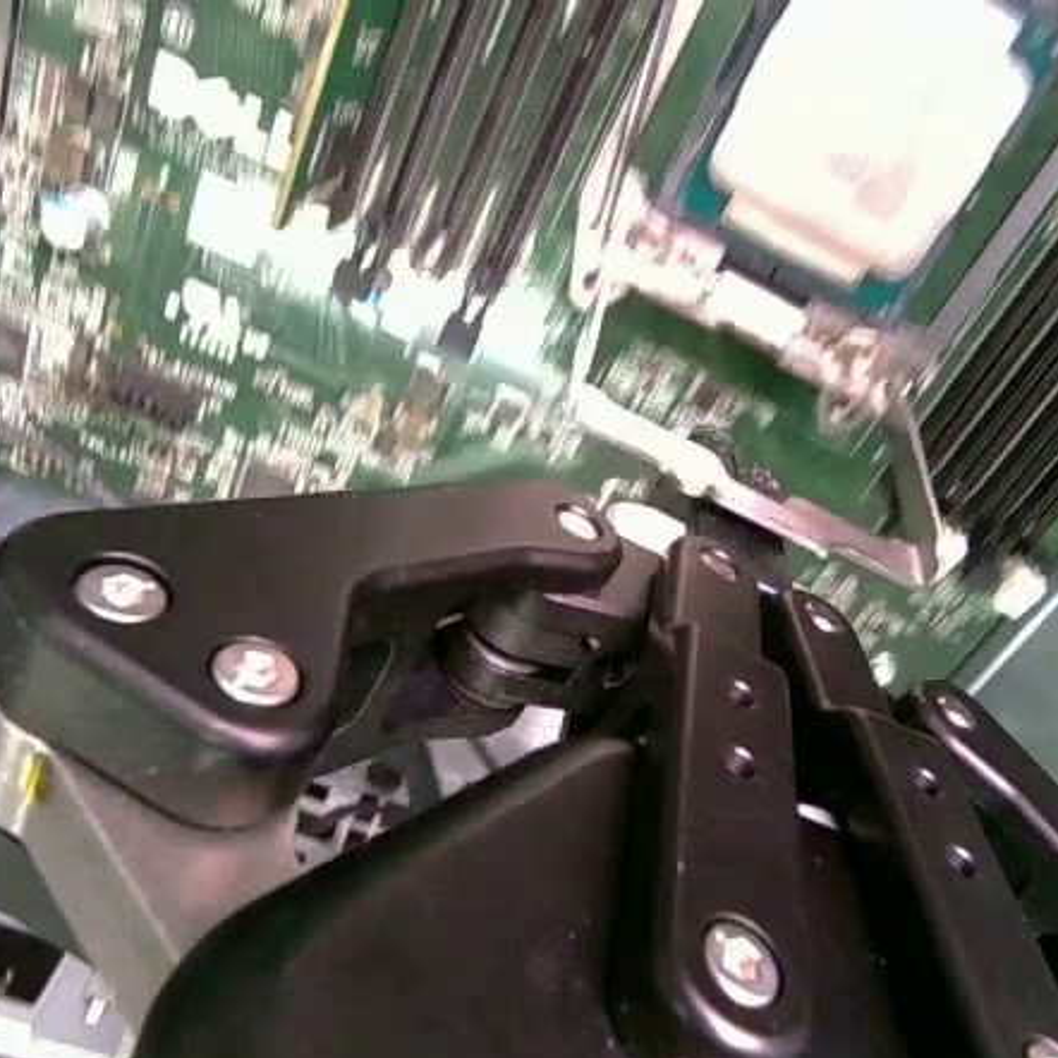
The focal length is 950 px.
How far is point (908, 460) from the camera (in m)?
0.194
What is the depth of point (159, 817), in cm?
6.9
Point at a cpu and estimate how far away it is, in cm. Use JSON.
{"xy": [867, 132], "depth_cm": 15.9}
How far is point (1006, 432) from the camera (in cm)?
19.3
